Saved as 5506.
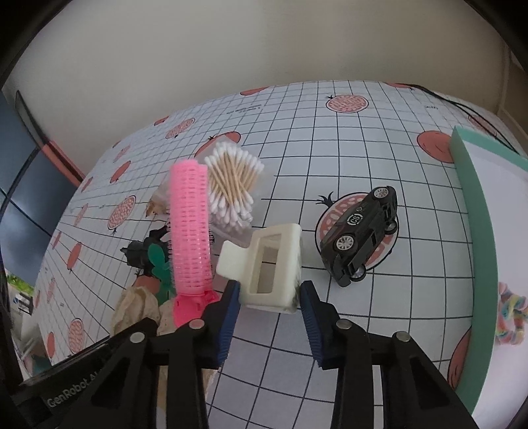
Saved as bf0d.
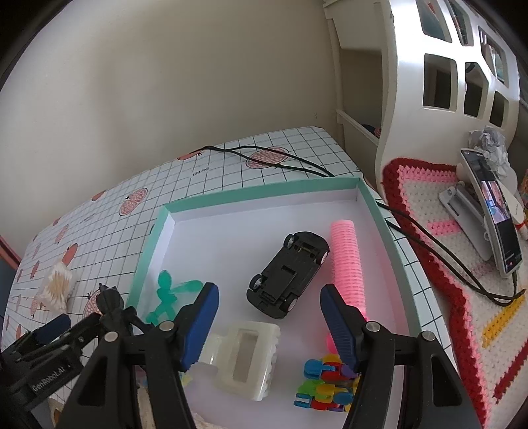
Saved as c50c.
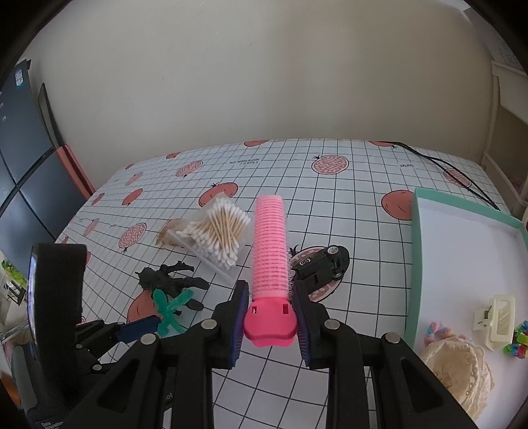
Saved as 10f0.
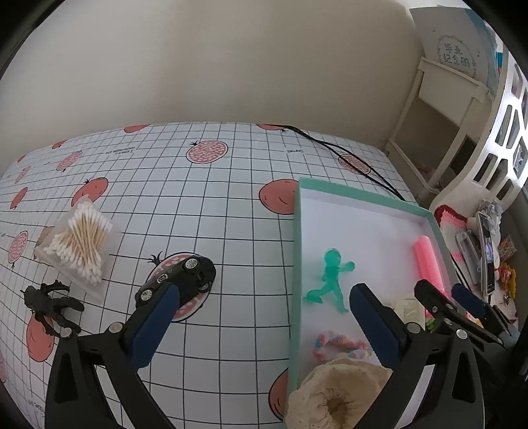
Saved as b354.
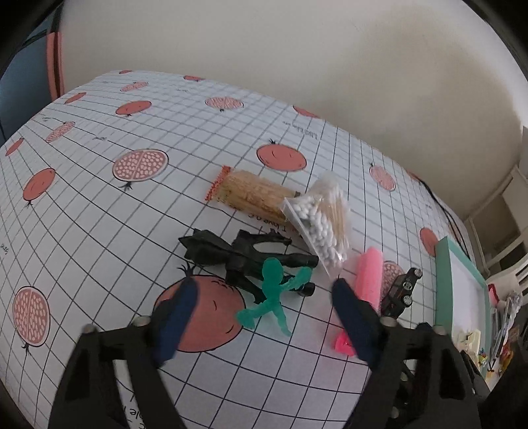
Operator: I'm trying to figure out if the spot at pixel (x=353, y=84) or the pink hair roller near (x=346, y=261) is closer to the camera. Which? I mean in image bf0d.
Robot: pink hair roller near (x=346, y=261)
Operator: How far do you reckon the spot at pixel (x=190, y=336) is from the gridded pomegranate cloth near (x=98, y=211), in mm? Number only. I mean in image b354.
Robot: 151
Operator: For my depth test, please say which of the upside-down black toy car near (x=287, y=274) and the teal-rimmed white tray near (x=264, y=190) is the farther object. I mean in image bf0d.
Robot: teal-rimmed white tray
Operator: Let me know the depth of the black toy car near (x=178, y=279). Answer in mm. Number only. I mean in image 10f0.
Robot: 141
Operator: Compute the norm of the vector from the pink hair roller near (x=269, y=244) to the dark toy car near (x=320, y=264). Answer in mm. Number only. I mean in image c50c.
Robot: 66
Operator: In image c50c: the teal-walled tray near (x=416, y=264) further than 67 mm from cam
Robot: Yes.
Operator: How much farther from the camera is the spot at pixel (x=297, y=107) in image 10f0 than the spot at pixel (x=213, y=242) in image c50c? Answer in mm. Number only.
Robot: 204
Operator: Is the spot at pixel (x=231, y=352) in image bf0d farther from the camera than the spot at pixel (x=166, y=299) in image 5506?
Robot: No.
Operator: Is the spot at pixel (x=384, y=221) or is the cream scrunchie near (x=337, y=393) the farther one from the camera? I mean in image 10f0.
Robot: spot at pixel (x=384, y=221)
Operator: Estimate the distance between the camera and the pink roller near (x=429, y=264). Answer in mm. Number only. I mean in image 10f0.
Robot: 187
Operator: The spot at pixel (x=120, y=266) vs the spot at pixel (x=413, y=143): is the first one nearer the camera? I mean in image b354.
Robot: Yes.
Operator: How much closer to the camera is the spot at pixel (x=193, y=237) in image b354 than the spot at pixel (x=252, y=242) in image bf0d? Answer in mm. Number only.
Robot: 57
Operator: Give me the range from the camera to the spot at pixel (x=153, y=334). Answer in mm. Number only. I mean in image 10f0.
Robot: 69
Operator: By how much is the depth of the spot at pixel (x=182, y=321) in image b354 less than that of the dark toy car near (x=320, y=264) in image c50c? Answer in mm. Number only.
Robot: 96
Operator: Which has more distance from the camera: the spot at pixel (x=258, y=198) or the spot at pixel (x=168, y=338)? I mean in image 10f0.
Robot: spot at pixel (x=258, y=198)
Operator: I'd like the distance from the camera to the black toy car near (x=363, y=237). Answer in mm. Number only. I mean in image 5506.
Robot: 107
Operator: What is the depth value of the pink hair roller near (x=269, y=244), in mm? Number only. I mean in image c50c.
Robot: 128
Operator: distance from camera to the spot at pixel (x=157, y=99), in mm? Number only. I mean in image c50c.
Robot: 508
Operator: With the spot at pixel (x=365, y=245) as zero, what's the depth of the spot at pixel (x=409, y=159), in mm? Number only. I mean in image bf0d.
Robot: 26
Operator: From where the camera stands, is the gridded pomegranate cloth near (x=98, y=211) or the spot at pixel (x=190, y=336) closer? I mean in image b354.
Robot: spot at pixel (x=190, y=336)
